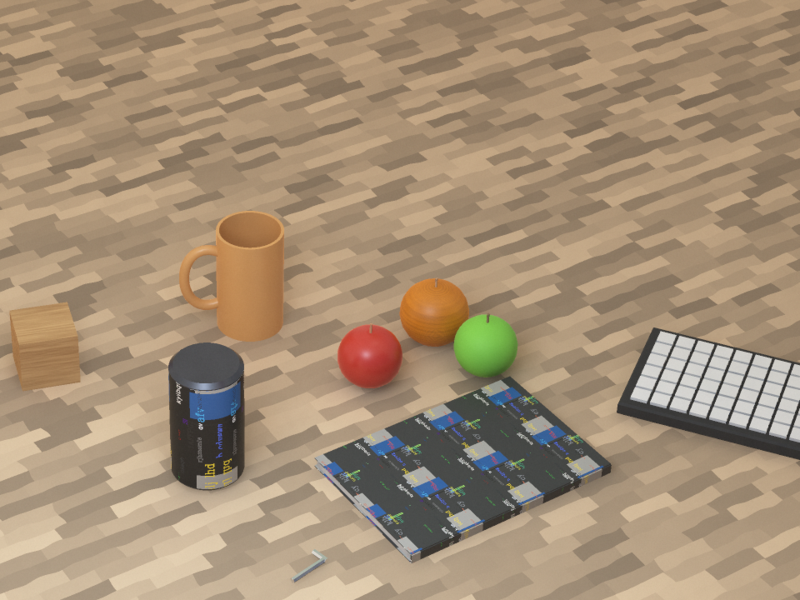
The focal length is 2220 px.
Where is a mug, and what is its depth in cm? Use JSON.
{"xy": [243, 276], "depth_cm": 211.5}
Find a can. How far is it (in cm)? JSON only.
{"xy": [207, 416], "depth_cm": 192.8}
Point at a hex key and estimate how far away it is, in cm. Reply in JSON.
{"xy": [311, 567], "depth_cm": 190.2}
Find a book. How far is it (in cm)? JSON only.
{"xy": [461, 467], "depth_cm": 200.6}
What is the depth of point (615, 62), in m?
2.625
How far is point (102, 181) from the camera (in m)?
2.377
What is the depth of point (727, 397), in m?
2.093
